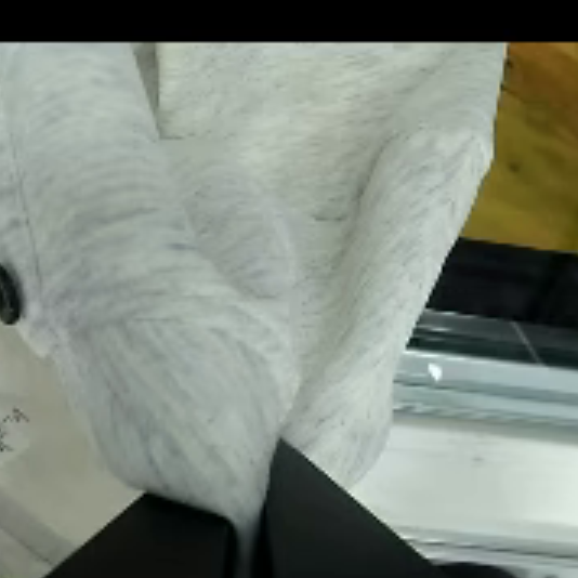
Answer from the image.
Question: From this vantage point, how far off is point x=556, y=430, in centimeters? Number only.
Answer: 43.7

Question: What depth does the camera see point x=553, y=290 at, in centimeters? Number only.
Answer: 40.0

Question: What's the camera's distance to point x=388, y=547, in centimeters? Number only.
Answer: 14.6

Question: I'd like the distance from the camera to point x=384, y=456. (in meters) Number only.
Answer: 0.434

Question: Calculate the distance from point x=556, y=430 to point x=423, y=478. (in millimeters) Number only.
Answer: 81

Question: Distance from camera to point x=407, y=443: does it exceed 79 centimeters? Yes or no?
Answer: no

